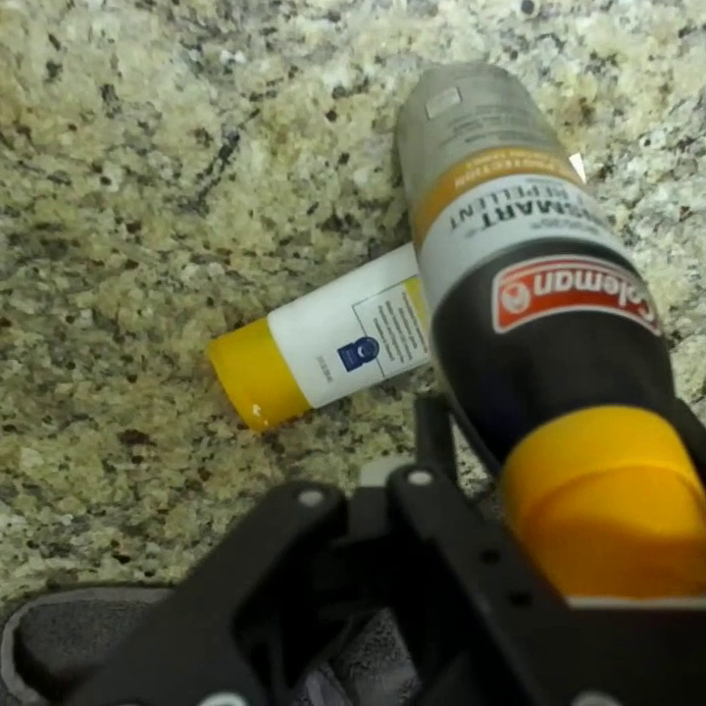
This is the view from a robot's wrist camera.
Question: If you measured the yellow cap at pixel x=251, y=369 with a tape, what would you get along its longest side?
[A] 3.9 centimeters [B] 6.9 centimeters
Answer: A

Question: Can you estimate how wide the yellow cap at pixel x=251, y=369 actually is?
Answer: 2.5 centimeters

